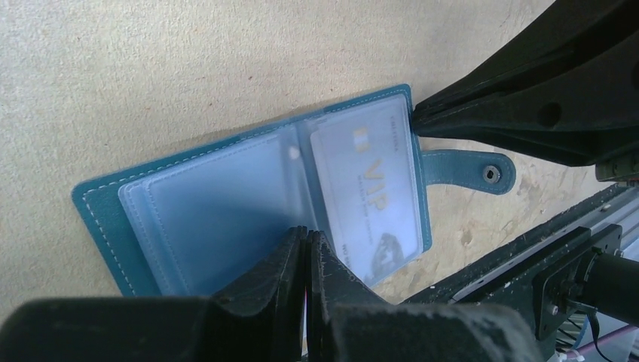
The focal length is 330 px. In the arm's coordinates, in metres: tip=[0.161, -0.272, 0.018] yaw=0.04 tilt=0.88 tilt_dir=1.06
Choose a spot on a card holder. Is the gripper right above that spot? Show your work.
Card holder: at (101, 218)
Spot straight below the gripper: (296, 230)
Gap right in the image ≈ -0.077 m
Gap up in the image ≈ 0.017 m
Image right, in the arm's axes = (cos(yaw), sin(yaw)) = (cos(0.04), sin(0.04)) = (0.999, 0.040)
Image up, in the arm's axes = (-sin(yaw), cos(yaw)) = (-0.040, 0.999)
Move = gap right × image right + gap up × image up = -0.077 × (0.999, 0.040) + 0.017 × (-0.040, 0.999) = (-0.078, 0.014) m
New position = tip + move = (0.161, -0.272) + (-0.078, 0.014) = (0.083, -0.258) m
Distance to move = √((-0.078)² + 0.014²) = 0.079 m
Lined up (within 0.02 m)? 0.079 ≥ 0.02, so no
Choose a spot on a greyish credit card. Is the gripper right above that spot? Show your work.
Greyish credit card: at (369, 188)
Spot straight below the gripper: (296, 230)
Gap right in the image ≈ 0.035 m
Gap up in the image ≈ 0.020 m
Image right, in the arm's axes = (cos(yaw), sin(yaw)) = (cos(0.04), sin(0.04)) = (0.999, 0.040)
Image up, in the arm's axes = (-sin(yaw), cos(yaw)) = (-0.040, 0.999)
Move = gap right × image right + gap up × image up = 0.035 × (0.999, 0.040) + 0.020 × (-0.040, 0.999) = (0.034, 0.021) m
New position = tip + move = (0.161, -0.272) + (0.034, 0.021) = (0.195, -0.251) m
Distance to move = √(0.034² + 0.021²) = 0.040 m
Lined up (within 0.02 m)? 0.040 ≥ 0.02, so no
